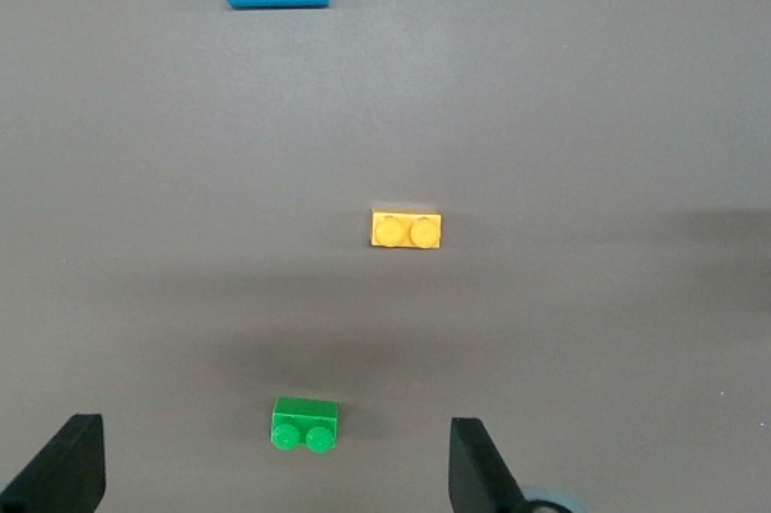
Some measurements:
Q: Quick one: fingertip distance to the yellow block at x=397, y=229?
[a] 38.0 centimeters [b] 80.6 centimeters
A: [a]
